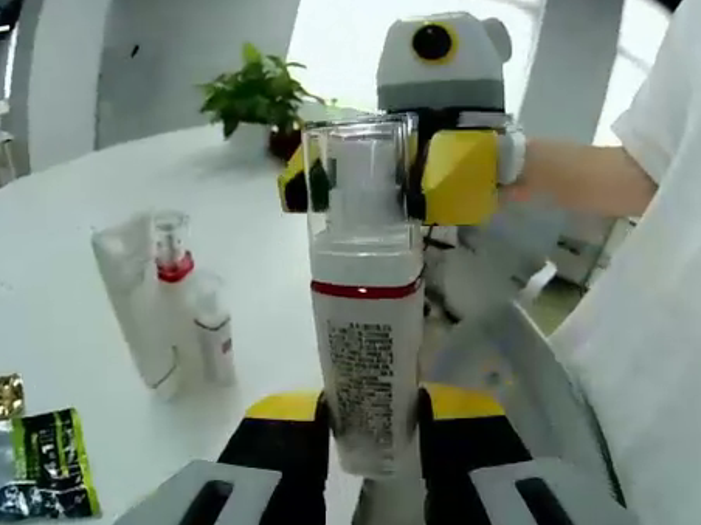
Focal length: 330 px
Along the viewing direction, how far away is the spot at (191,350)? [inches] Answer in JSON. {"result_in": 11.6}
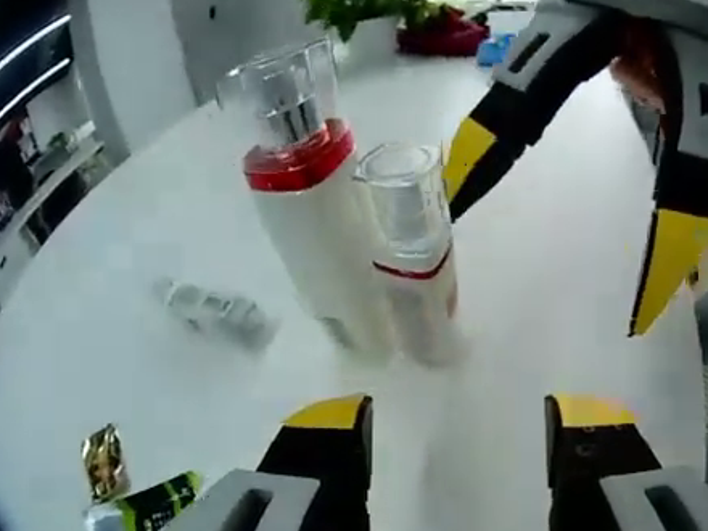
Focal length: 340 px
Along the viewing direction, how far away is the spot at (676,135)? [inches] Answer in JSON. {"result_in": 2.8}
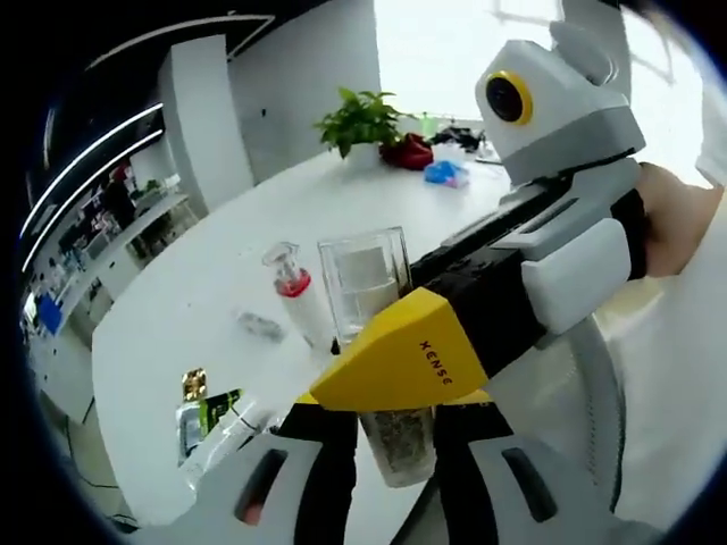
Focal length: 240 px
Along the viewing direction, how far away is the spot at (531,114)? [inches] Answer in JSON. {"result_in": 2.7}
